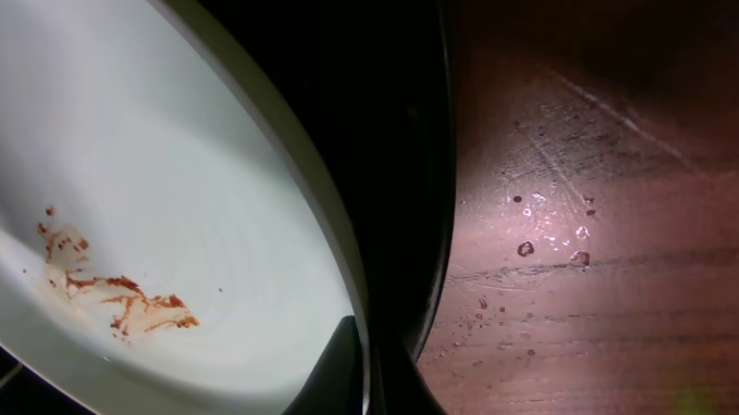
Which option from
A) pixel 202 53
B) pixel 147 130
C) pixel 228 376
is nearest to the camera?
pixel 202 53

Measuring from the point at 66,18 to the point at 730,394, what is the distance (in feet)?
0.656

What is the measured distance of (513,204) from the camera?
100 mm

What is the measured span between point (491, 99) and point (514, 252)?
0.137ft

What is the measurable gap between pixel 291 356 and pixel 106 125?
0.293 feet

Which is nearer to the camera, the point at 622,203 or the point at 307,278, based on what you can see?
the point at 622,203

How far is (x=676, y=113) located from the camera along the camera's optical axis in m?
0.081

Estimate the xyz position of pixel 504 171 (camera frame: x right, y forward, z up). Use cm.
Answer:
(3.2, 9.6, 0.8)

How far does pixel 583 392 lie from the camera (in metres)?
0.129

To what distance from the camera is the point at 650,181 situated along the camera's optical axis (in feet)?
0.292

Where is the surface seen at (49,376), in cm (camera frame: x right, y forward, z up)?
(-13.2, 16.5, -7.0)

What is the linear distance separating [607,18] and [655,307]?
7.4 centimetres

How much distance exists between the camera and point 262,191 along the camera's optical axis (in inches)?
4.09

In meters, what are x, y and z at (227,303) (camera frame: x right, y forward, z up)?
(-0.046, 0.132, -0.031)

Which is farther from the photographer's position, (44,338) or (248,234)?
(44,338)

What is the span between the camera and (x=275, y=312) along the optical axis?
12.6cm

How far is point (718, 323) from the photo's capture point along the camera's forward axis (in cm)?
10.4

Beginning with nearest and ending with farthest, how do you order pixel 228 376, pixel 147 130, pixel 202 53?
pixel 202 53, pixel 147 130, pixel 228 376

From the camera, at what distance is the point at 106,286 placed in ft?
0.483

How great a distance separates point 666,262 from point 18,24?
0.172 m

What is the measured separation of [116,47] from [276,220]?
5.7 centimetres

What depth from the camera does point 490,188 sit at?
0.099 m

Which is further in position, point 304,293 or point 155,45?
point 304,293
